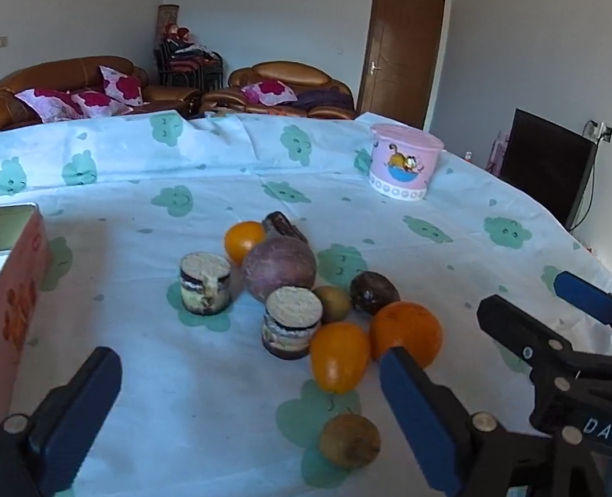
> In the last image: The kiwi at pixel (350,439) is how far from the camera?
0.135 m or so.
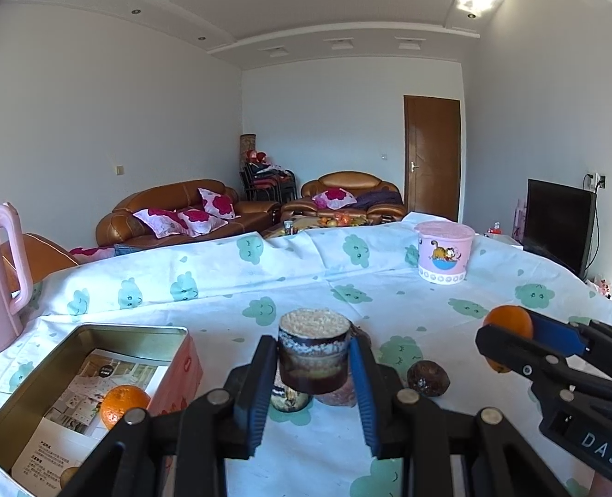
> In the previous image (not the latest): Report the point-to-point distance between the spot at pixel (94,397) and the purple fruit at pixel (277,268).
Best guess: 0.141 m.
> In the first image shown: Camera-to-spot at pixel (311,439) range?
Close to 0.154 m.
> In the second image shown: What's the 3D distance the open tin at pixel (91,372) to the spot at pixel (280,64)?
4.905 m
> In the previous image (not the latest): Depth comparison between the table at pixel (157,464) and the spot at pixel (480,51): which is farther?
The spot at pixel (480,51) is further away.
